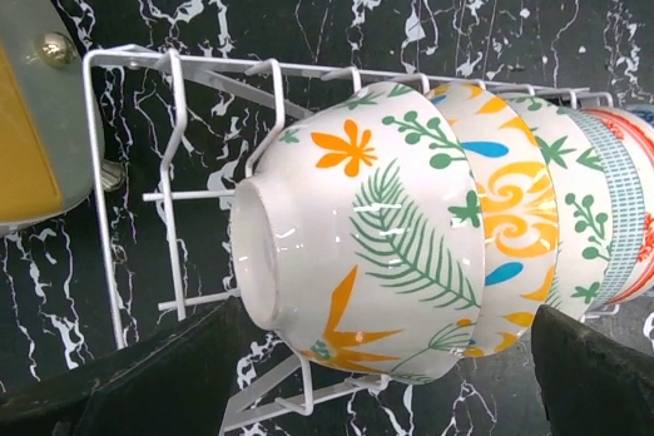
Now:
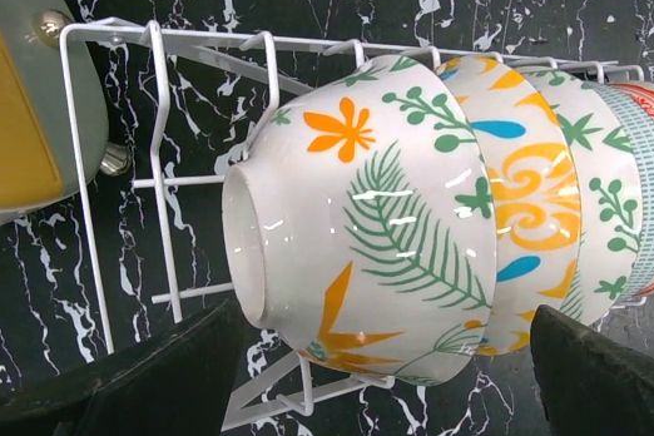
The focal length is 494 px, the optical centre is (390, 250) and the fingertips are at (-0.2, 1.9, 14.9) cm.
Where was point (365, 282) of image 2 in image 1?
[368, 284]
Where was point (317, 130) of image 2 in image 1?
[324, 149]
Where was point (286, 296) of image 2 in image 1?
[295, 298]
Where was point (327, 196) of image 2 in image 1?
[333, 207]
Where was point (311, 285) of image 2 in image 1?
[319, 287]
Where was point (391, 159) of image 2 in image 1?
[392, 175]
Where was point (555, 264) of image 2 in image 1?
[536, 270]
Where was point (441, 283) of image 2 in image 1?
[436, 285]
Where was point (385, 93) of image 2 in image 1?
[384, 116]
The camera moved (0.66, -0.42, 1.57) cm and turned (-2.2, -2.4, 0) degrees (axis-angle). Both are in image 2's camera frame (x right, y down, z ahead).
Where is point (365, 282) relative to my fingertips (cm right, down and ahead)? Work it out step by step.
Match in image 1: (368, 284)
Lens distortion: small
With the camera's turn undone = (368, 284) rotated by (2.2, 2.4, 0) degrees = (389, 265)
Shift in x = 389 - 365 = 24 px
Pixels from centre = 389 - 390 = -1 px
Depth = (focal length * move right - pixels from centre * move ahead) / shift = (494 * 0.66 - (-1) * 1.57) / 24 = (326.04 - (-1.57)) / 24 = 327.61 / 24 = 13.7 cm
Right of the camera = (x - centre x) * depth / focal length = (365 - 390) * 13.7 / 494 = -0.7 cm
Down from the camera = (y - centre y) * depth / focal length = (282 - 250) * 13.7 / 494 = 0.9 cm
Offset = (right, down, depth) - fingertips = (-0.7, 0.9, 13.7) - (-0.2, 1.9, 14.9) = (-0.5, -1.0, -1.2) cm
Between the fingers? maybe
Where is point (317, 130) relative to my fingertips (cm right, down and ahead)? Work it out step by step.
Match in image 1: (324, 149)
Lens distortion: small
With the camera's turn undone = (324, 149) rotated by (2.2, 2.4, 0) degrees = (344, 130)
Shift in x = 344 - 317 = 27 px
Pixels from centre = 344 - 390 = -46 px
Depth = (focal length * move right - pixels from centre * move ahead) / shift = (494 * 0.66 - (-46) * 1.57) / 27 = (326.04 - (-72.22)) / 27 = 398.26 / 27 = 14.8 cm
Right of the camera = (x - centre x) * depth / focal length = (317 - 390) * 14.8 / 494 = -2.2 cm
Down from the camera = (y - centre y) * depth / focal length = (130 - 250) * 14.8 / 494 = -3.6 cm
Offset = (right, down, depth) - fingertips = (-2.2, -3.6, 14.8) - (-0.2, 1.9, 14.9) = (-2.0, -5.5, -0.1) cm
Between the fingers? no
